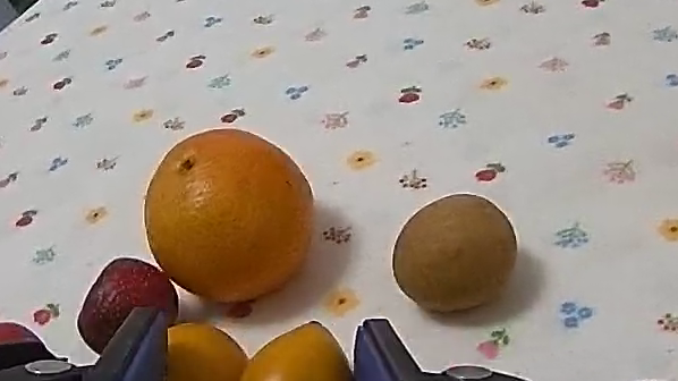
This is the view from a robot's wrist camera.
Which object, the large orange at x=228, y=217 or the brown round fruit at x=455, y=253, has the smaller real-world dimensions?
The brown round fruit
I need the large orange at x=228, y=217 at the brown round fruit at x=455, y=253. Do I move it left or right in the picture?
Right
